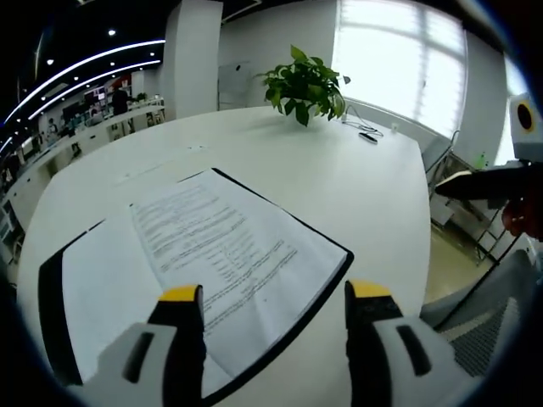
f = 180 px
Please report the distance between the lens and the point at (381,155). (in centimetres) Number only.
56.7
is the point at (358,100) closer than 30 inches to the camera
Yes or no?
No
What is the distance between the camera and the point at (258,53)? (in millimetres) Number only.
2148
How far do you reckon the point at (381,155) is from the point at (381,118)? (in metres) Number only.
1.617
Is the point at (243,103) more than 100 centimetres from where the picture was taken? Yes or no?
Yes
